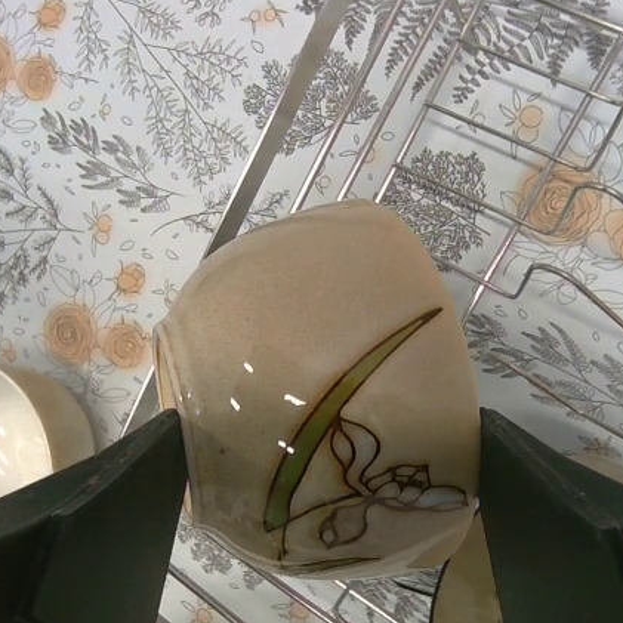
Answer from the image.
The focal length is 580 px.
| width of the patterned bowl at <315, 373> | 0.068 m |
